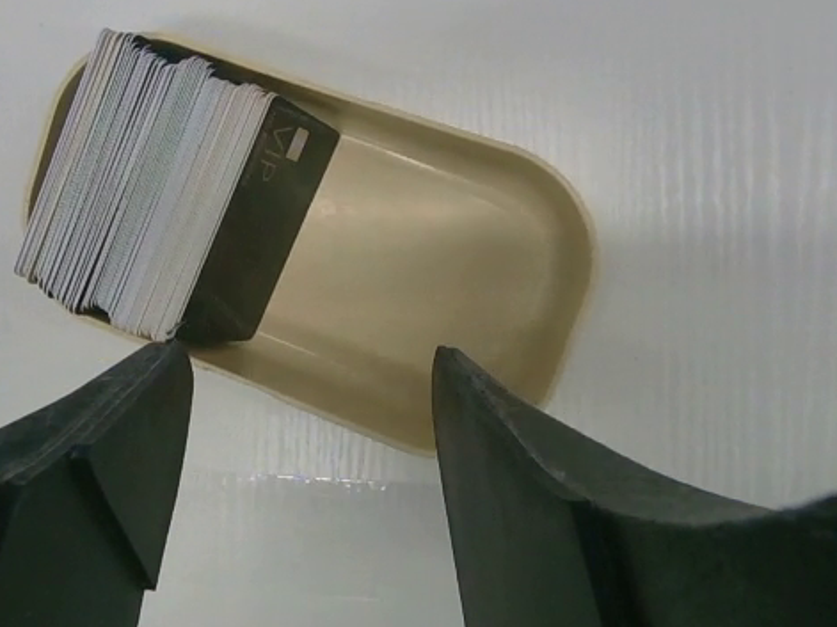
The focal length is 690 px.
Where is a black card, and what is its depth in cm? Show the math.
Location: (269, 219)
Endpoints: (208, 347), (307, 115)
Apparent size = √((307 − 208)² + (347 − 115)²) = 252 px
True size ≈ 8.2 cm
Depth = focal length × true size ÷ apparent size = 690 × 8.2 ÷ 252 = 22.5 cm
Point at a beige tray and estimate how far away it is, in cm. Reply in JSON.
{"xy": [446, 254], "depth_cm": 25.0}
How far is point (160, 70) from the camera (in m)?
0.20
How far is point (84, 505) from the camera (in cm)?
9.0
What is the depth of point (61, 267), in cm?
21.1
